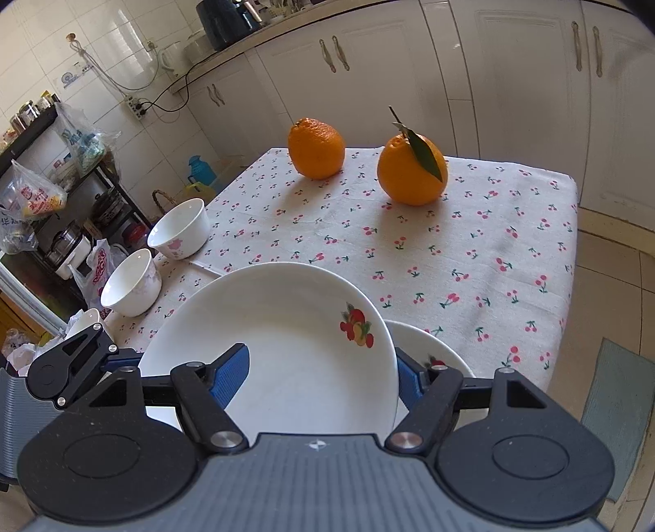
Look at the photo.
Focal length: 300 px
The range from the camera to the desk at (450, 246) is 276 mm.
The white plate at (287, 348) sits 172 mm from the camera.
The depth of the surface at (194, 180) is 1692 mm.
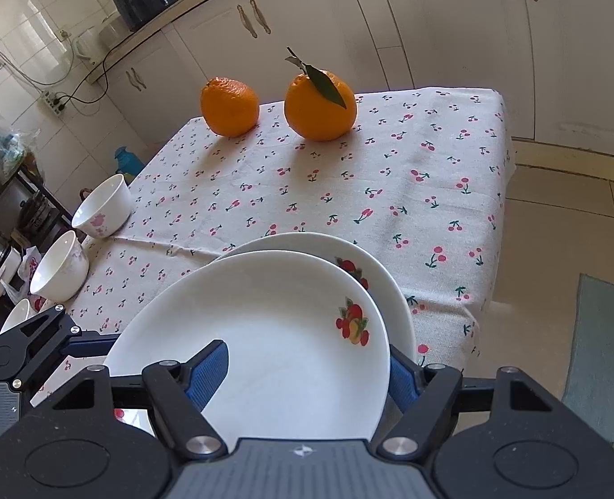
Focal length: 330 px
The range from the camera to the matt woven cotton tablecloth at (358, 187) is 295 mm.
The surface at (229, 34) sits 1014 mm from the camera.
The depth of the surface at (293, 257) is 174 mm.
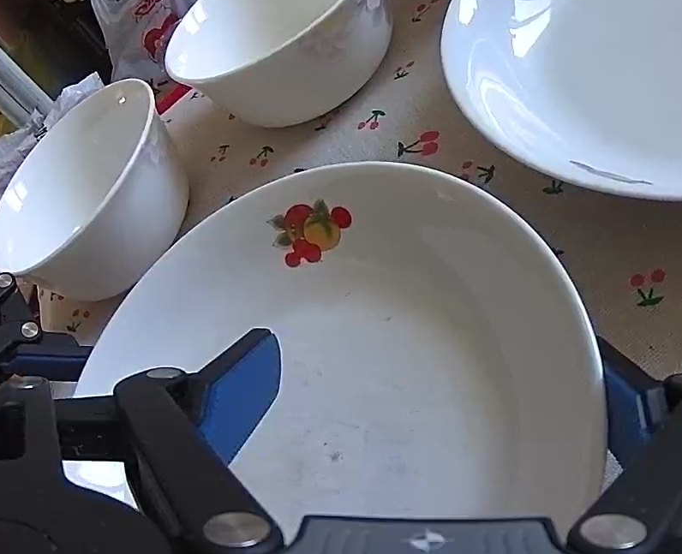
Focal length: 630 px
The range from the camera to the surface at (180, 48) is 280 mm.
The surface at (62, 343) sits 227 mm from the camera.
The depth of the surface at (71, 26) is 1254 mm.
